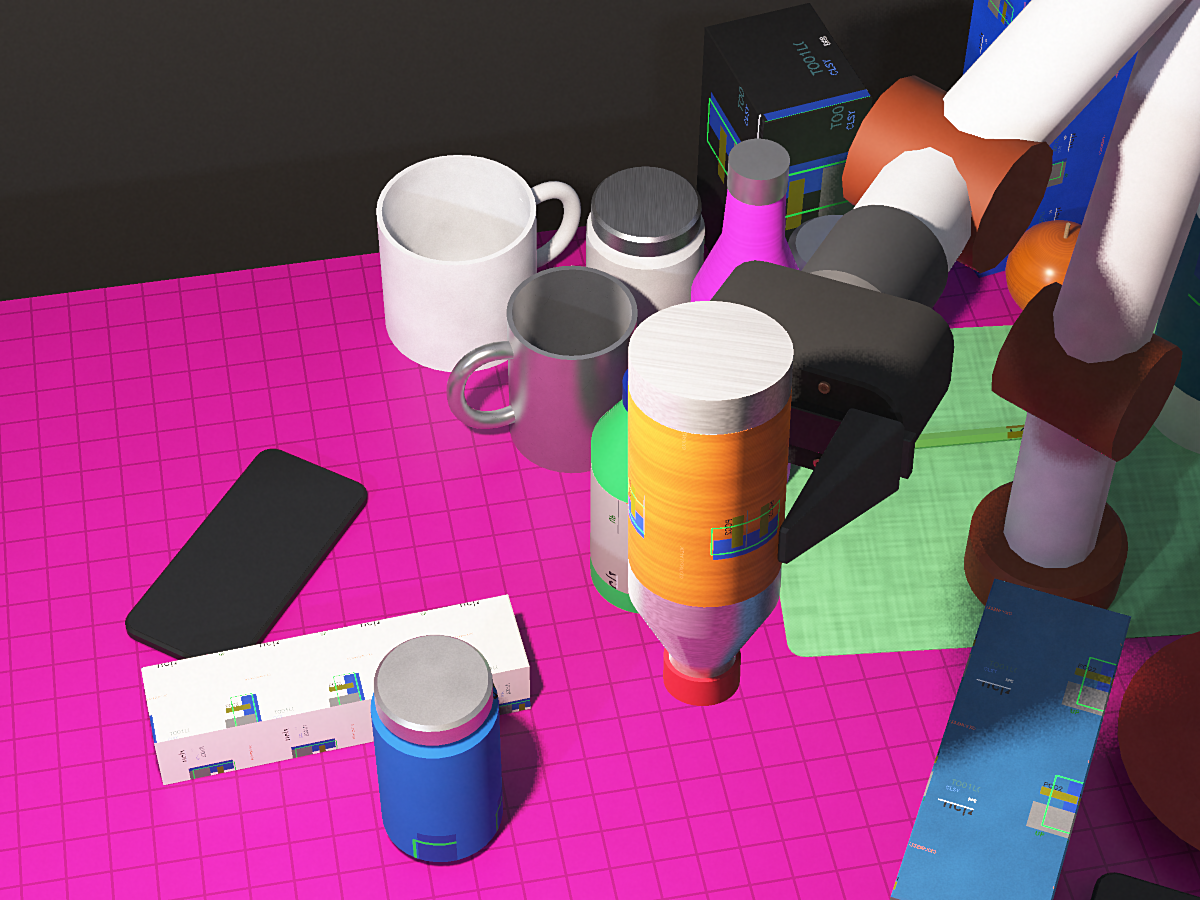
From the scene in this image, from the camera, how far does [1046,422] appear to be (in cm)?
123.2

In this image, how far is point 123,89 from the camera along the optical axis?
5.745 feet

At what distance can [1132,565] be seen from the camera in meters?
1.351

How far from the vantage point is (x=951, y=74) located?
6.206ft

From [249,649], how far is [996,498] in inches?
15.83

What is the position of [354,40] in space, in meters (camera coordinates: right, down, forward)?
(-0.172, -0.288, 1.758)

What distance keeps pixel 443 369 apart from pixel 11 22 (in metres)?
0.464

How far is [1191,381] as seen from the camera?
1371 mm

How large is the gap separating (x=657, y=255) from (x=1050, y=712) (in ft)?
1.438

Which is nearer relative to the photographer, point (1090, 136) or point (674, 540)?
point (674, 540)

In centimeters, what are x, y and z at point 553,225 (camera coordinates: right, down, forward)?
(-3.6, -17.3, 193.0)

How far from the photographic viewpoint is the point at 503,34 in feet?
5.838

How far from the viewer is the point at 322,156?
6.013 feet

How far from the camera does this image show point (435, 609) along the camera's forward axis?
128.0 cm

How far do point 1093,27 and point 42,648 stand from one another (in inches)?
24.71

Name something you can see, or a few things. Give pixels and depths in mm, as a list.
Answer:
- bottle (706, 485): 876 mm
- phone (247, 558): 1340 mm

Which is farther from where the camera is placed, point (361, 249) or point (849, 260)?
point (361, 249)

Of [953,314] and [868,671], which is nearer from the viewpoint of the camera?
[868,671]
